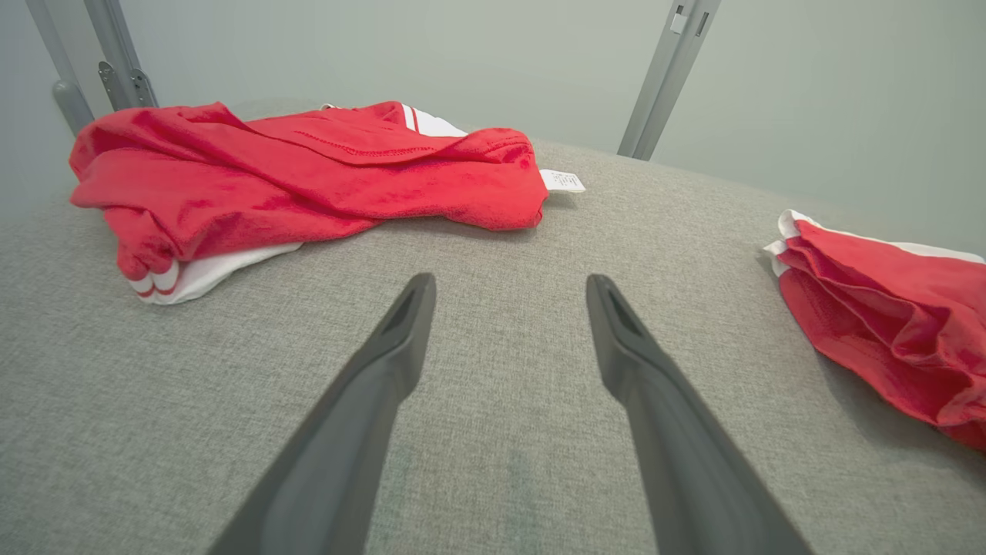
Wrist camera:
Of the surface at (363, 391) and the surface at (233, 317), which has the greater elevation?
surface at (363, 391)

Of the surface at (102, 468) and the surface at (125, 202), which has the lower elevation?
surface at (102, 468)

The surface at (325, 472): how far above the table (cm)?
10

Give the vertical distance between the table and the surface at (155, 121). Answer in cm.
5

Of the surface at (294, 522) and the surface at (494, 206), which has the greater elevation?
surface at (294, 522)

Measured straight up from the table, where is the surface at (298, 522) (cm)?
10

